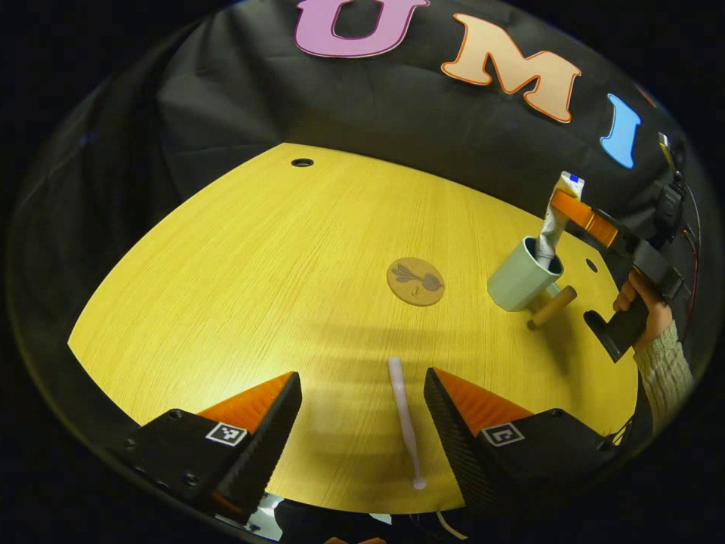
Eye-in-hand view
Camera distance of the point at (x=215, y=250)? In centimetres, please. 28.5 cm
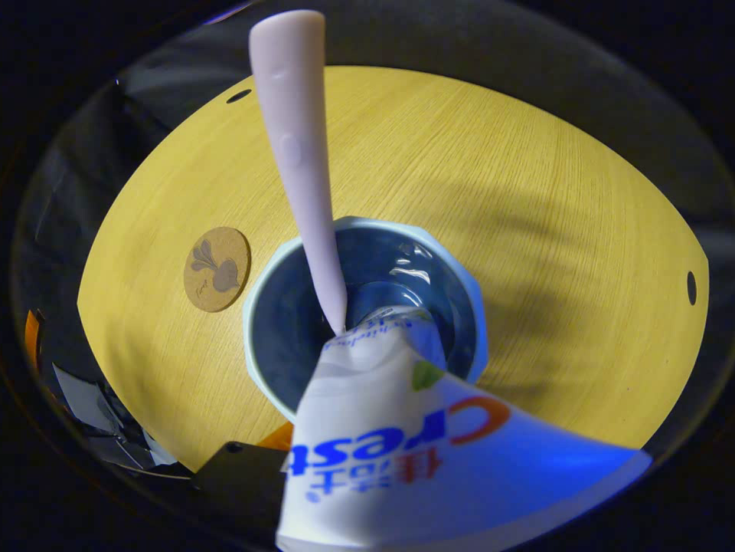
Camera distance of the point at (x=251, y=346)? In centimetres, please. 7.1 cm
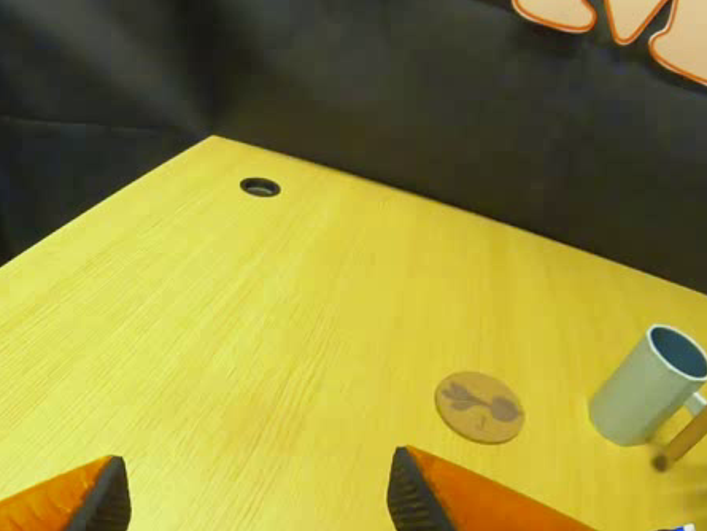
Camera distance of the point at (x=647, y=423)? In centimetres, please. 36.5 cm
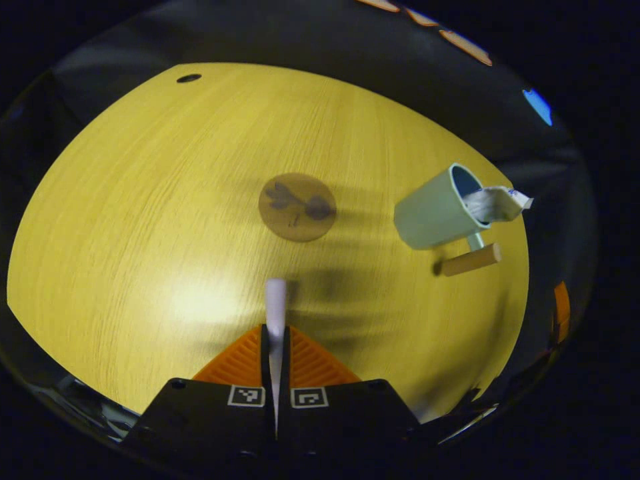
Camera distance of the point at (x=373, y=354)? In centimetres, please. 22.0 cm
